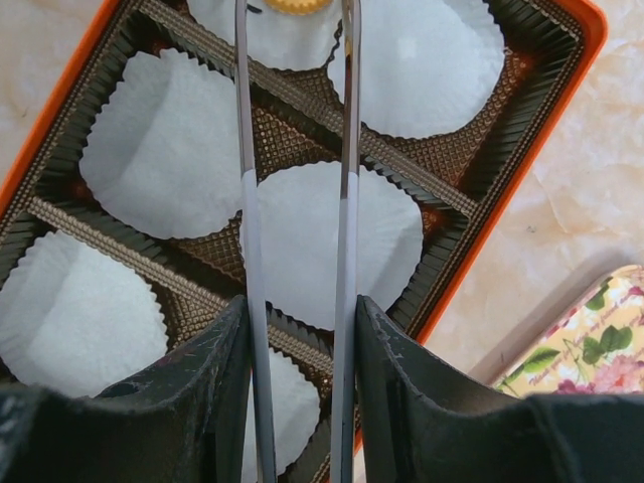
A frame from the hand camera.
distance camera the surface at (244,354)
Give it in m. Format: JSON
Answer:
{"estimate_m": 0.109}
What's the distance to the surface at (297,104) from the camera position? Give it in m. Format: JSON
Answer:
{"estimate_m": 0.205}
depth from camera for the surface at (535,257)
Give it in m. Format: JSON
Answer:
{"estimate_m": 0.274}
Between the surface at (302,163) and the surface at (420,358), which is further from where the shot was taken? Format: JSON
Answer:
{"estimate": "surface at (302,163)"}
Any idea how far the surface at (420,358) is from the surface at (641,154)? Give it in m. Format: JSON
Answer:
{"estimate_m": 0.270}
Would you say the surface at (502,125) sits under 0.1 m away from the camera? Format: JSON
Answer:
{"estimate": false}
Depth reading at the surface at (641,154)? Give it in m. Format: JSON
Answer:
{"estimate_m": 0.274}
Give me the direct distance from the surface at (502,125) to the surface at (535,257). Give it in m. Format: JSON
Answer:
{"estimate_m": 0.088}
